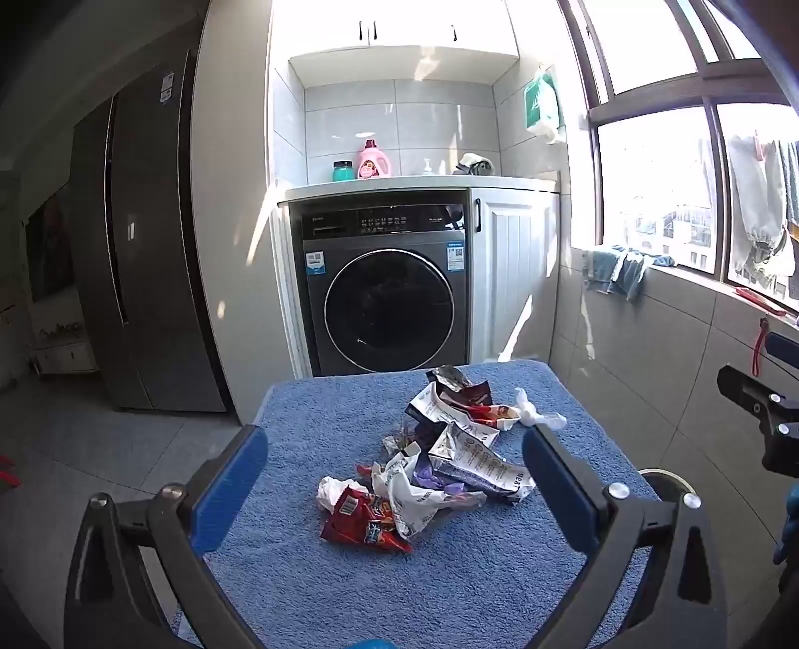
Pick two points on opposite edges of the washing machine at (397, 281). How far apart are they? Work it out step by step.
Actual size ≈ 60.2 cm
Edge pixels: (307, 287), (467, 278)
Size in pixels = sqrt((467 - 307)^2 + (287 - 278)^2) = 160 px
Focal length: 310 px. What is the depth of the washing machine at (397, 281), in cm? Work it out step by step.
Depth = focal length * actual size / size in pixels = 310 * 60.2 / 160 = 116.6 cm
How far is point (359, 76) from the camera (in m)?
1.25
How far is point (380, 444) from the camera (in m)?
0.44
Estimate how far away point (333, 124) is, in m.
1.41
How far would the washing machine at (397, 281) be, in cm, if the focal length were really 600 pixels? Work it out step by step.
Depth = focal length * actual size / size in pixels = 600 * 60.2 / 160 = 225.8 cm
